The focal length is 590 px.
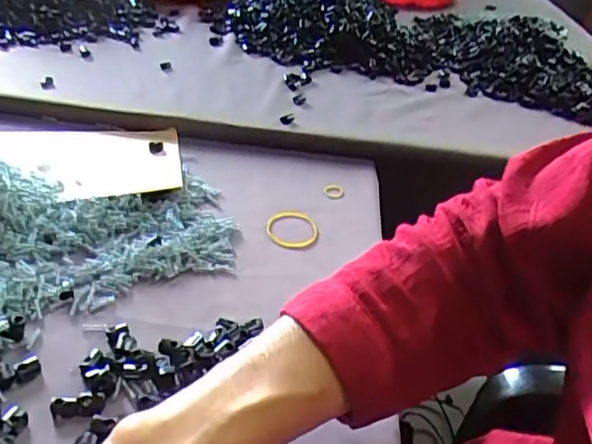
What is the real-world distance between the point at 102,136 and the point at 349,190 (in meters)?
0.270

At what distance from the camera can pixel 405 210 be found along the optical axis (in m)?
0.700

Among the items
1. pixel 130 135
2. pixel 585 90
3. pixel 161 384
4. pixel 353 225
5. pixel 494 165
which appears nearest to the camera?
pixel 161 384

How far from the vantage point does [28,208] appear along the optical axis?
47.4 cm

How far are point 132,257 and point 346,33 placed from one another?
530mm

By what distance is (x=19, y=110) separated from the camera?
637 millimetres

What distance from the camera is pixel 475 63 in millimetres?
862

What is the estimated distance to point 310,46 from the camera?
2.766 feet

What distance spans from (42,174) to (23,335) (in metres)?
0.213

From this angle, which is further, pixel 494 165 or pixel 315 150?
pixel 494 165

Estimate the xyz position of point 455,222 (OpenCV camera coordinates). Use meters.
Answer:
(0.086, 0.000, 0.318)

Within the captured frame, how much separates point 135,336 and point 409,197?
0.398 meters

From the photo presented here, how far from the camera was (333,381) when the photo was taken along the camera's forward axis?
0.271m

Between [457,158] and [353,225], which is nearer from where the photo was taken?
[353,225]

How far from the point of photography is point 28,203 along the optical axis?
479mm

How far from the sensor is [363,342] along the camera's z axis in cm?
27.7

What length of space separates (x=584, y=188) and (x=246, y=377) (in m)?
0.173

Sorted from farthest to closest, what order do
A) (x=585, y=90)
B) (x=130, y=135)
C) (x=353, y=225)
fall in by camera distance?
(x=585, y=90) → (x=130, y=135) → (x=353, y=225)

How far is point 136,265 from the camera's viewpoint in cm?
44.6

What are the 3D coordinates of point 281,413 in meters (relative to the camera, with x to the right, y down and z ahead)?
(-0.006, 0.084, 0.258)

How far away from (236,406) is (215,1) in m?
0.869

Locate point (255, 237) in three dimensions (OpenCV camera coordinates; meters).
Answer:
(-0.035, 0.013, 0.506)
